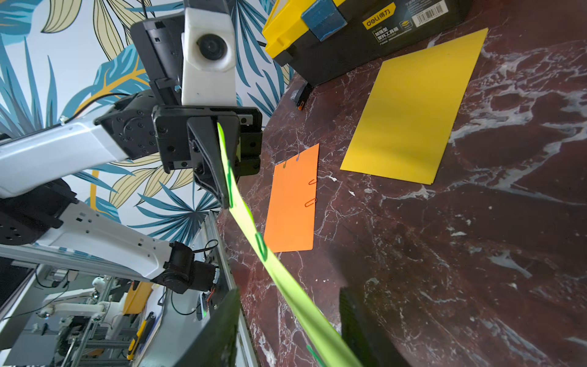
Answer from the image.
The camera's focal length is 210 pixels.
Determine the left-right offset of the yellow document at (409, 118) from the fingertips.

17.6 cm to the right

Does the TCP fall short of the orange document at (292, 206) after 50 cm along its heading? (yes/no)

no

What lateral offset do the fingertips have to make up to be aligned with the orange document at (292, 206)?

0.5 cm to the right

How far forward, along the gripper's axis, is the yellow document at (409, 118) from the tips of the jaws?

24.8 cm

